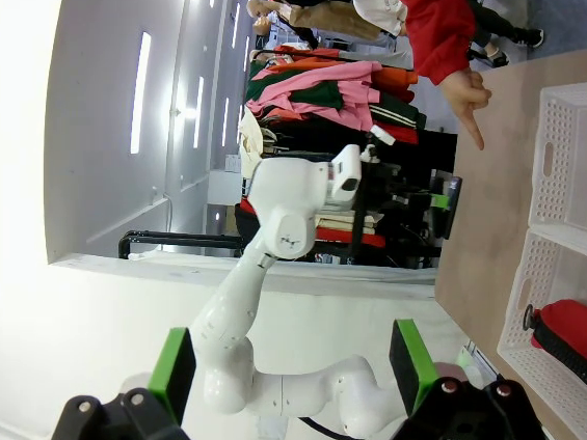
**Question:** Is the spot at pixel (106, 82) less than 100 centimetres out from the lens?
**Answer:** no

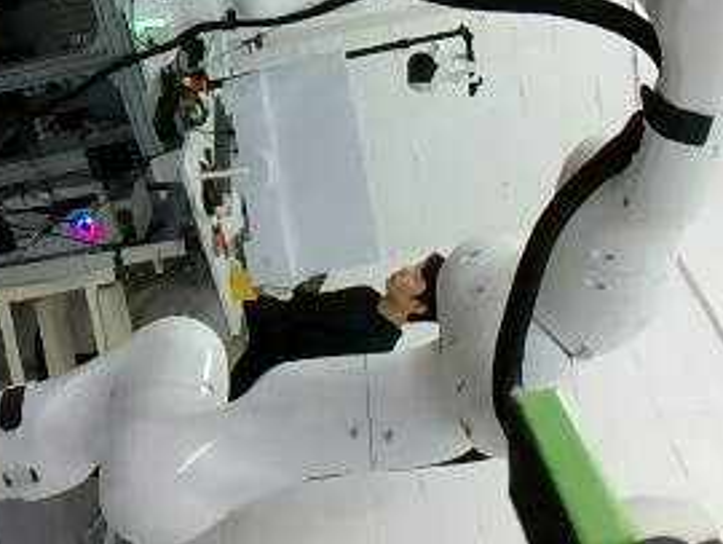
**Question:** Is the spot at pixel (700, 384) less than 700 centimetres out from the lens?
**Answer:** yes

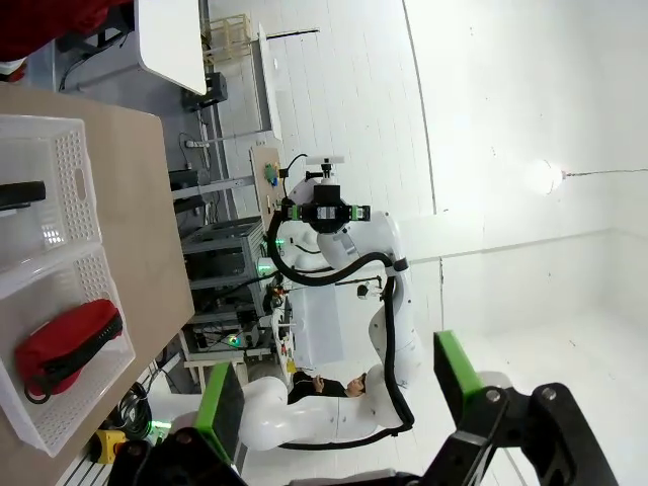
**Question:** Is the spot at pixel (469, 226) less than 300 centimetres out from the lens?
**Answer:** no

